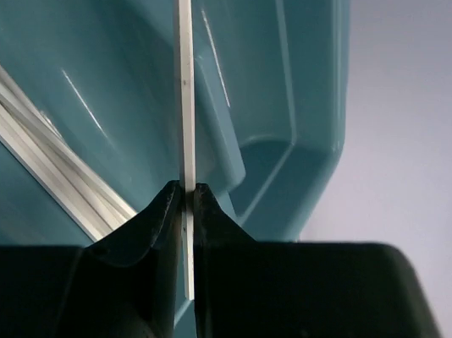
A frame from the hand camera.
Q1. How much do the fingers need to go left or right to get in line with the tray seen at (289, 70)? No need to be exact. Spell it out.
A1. right: seventy-five millimetres

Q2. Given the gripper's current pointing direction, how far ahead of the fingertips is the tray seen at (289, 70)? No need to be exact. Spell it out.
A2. one hundred thirty-five millimetres

